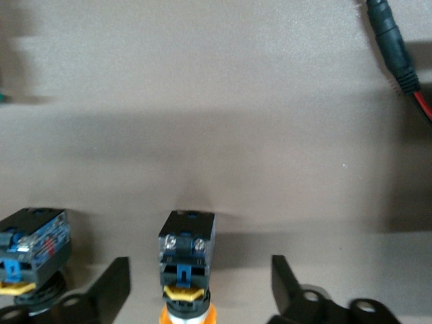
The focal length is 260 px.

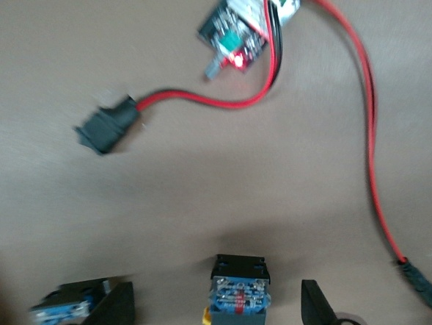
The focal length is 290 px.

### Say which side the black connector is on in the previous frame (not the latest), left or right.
Right

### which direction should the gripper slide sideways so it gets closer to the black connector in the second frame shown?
Left

